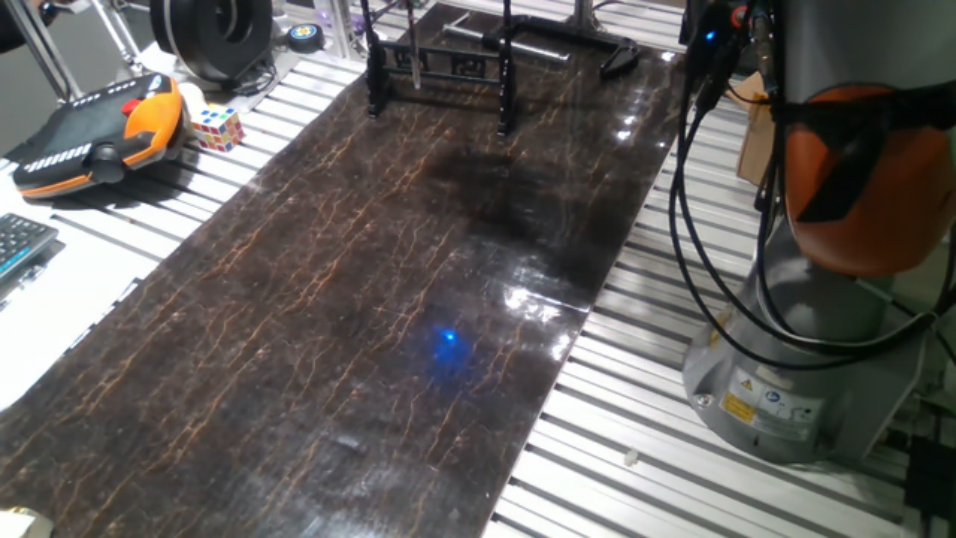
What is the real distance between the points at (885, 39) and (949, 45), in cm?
3.7
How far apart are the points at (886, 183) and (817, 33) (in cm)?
11.2
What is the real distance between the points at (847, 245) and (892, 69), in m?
0.124
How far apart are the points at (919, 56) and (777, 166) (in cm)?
12.2
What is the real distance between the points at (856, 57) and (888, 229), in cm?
12.0
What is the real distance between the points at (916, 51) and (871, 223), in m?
0.115
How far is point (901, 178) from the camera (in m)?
0.464
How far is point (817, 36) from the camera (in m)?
0.471
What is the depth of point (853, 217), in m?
0.486
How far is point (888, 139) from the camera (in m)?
0.460
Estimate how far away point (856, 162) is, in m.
0.473
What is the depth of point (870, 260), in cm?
49.5
